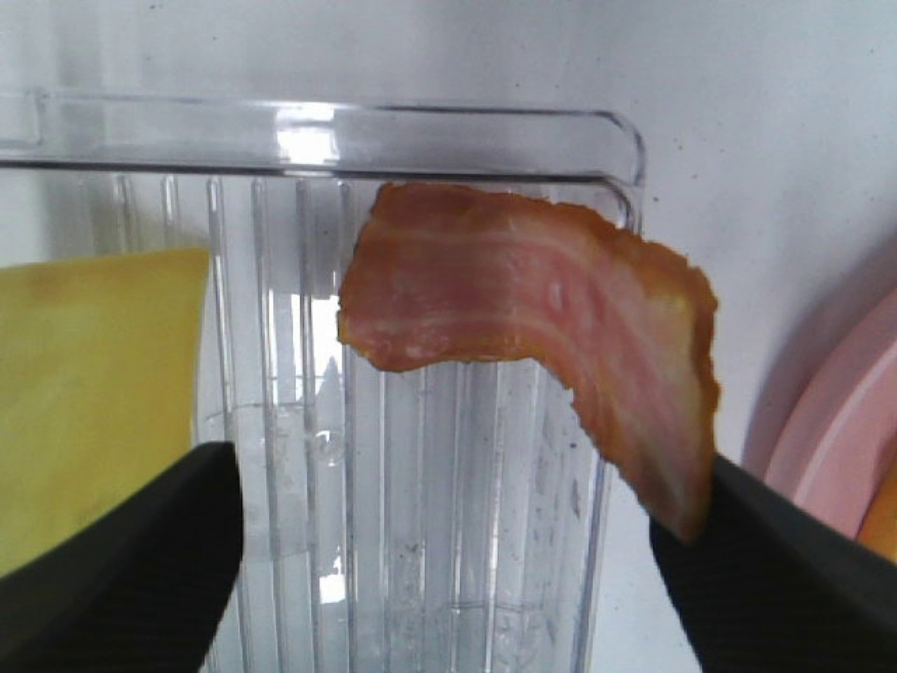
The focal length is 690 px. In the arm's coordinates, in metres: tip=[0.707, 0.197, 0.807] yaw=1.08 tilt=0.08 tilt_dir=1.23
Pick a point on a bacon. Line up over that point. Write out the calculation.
Bacon: pixel (466, 274)
Where the gripper would land: (421, 341)
Offset right in the picture ≈ 0.012 m
Offset up in the picture ≈ 0.019 m
Picture right, in the arm's axes = (cos(yaw), sin(yaw)) = (cos(1.08), sin(1.08)) = (0.471, 0.882)
Picture up, in the arm's axes = (-sin(yaw), cos(yaw)) = (-0.882, 0.471)
Move = offset right · picture right + offset up · picture up = 0.012 · (0.471, 0.882) + 0.019 · (-0.882, 0.471) = (-0.011, 0.020) m
New position = tip + move = (0.707, 0.197) + (-0.011, 0.020) = (0.696, 0.217) m
Distance to move = √((-0.011)² + 0.020²) = 0.023 m
Already lined up (within 0.02 m)? 0.023 ≥ 0.02, so no
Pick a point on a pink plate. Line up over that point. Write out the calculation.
Pink plate: pixel (833, 454)
Where the gripper would land: (421, 341)
Offset right in the picture ≈ 0.124 m
Offset up in the picture ≈ -0.039 m
Picture right, in the arm's axes = (cos(yaw), sin(yaw)) = (cos(1.08), sin(1.08)) = (0.471, 0.882)
Picture up, in the arm's axes = (-sin(yaw), cos(yaw)) = (-0.882, 0.471)
Move = offset right · picture right + offset up · picture up = 0.124 · (0.471, 0.882) + (-0.039) · (-0.882, 0.471) = (0.093, 0.091) m
New position = tip + move = (0.707, 0.197) + (0.093, 0.091) = (0.800, 0.288) m
Distance to move = √(0.093² + 0.091²) = 0.130 m
Already lined up (within 0.02 m)? 0.130 ≥ 0.02, so no
